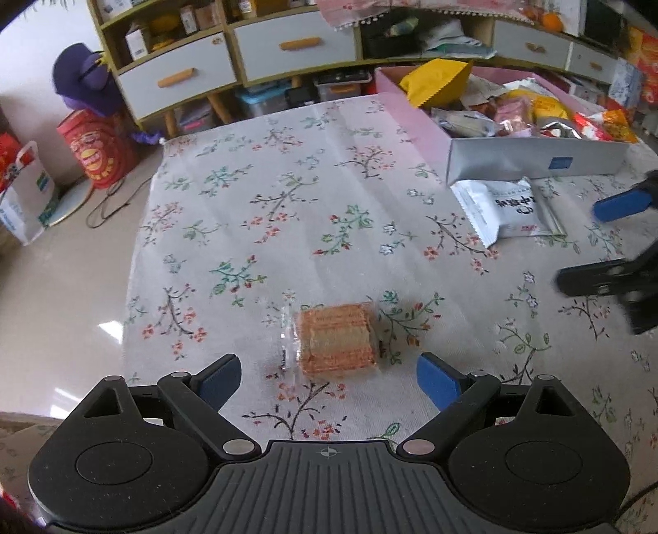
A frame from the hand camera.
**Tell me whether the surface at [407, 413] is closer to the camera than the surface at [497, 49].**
yes

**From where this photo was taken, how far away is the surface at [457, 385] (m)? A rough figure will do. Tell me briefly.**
About 0.10m from the camera.

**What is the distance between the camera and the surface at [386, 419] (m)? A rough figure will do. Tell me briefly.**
Maybe 0.14m.

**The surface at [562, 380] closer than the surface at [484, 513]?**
no

